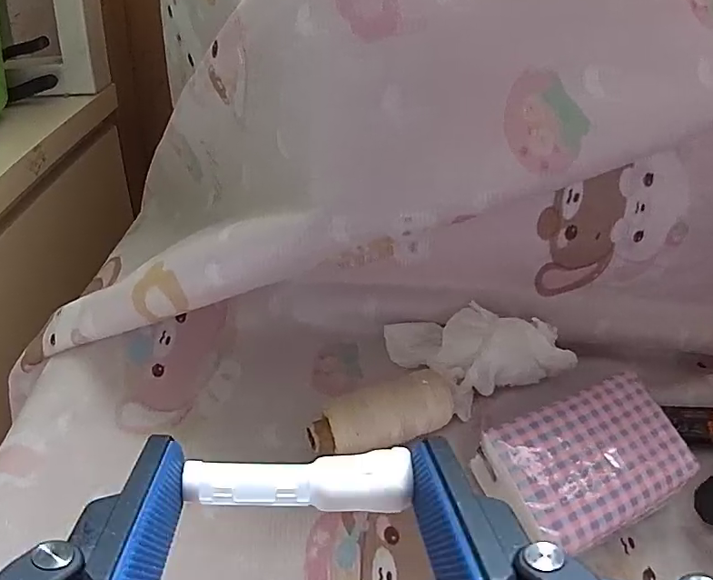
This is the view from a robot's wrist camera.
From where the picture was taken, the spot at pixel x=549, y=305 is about 23.9 cm away.
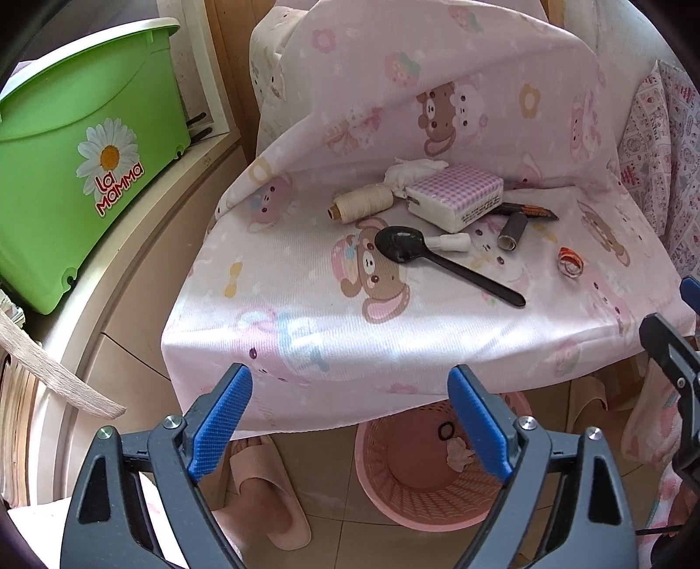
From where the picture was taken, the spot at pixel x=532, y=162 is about 20.8 cm away.
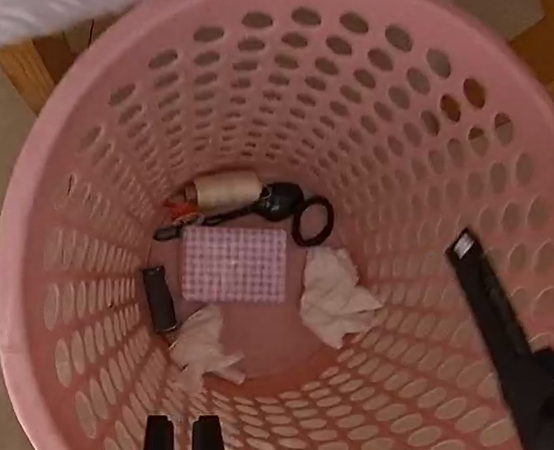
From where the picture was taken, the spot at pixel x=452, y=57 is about 21.0 cm away.
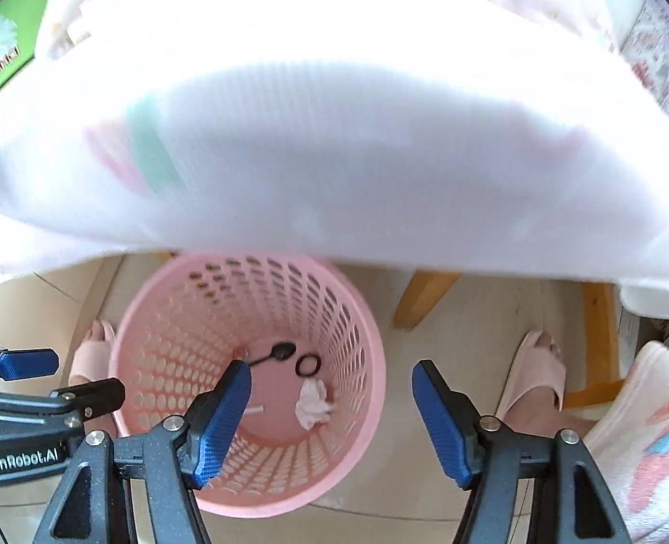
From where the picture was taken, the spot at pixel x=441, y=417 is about 8.3 cm away.
